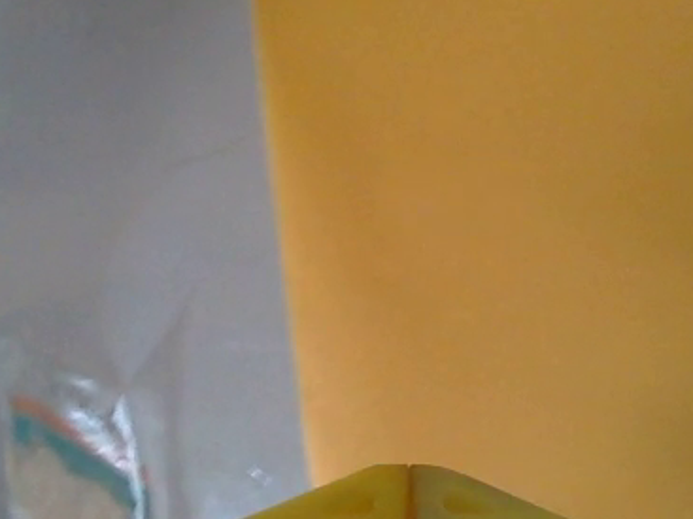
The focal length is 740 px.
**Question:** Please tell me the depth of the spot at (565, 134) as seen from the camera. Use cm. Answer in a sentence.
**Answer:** The spot at (565, 134) sits about 12.2 cm away.

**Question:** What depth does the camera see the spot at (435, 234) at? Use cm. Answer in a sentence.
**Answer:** Its depth is about 14.6 cm.

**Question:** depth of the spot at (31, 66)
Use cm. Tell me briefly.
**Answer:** Roughly 23.3 cm.

